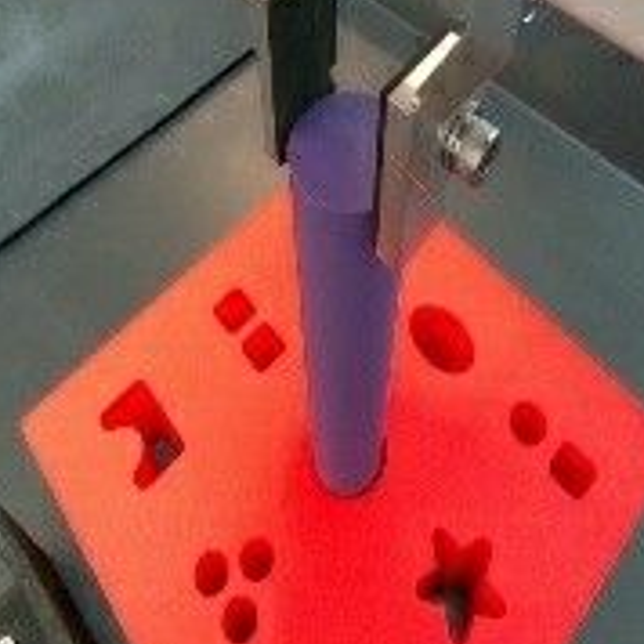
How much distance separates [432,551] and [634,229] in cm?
25.4

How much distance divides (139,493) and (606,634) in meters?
0.232

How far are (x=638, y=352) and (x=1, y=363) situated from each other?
1.301ft

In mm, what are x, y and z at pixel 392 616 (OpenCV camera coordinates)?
(30, 92, 239)

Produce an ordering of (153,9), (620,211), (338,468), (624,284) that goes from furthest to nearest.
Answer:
(153,9) → (620,211) → (624,284) → (338,468)

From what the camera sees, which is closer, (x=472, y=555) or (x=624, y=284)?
(x=472, y=555)

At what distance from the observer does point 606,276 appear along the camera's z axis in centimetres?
37.4

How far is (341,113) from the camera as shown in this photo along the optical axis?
0.147 metres

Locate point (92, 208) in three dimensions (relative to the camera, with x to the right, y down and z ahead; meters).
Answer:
(-0.168, -0.063, 0.408)

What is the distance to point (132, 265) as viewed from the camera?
0.383 meters

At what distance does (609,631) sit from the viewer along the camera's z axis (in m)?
0.280

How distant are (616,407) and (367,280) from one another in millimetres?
187

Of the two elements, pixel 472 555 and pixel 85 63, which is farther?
pixel 85 63

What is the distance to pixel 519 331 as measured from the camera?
29.8cm

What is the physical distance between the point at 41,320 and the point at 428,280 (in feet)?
0.812

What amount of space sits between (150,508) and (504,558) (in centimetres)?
16.0

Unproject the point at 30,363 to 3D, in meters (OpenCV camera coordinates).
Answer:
(-0.182, 0.019, 0.351)

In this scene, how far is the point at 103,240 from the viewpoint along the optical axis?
0.393 meters

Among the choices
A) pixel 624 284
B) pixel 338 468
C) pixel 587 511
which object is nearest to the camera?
pixel 338 468

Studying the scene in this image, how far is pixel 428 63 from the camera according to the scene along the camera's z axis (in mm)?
108

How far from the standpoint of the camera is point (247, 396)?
0.936ft

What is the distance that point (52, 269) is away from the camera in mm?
383

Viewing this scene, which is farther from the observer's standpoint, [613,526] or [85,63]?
[85,63]
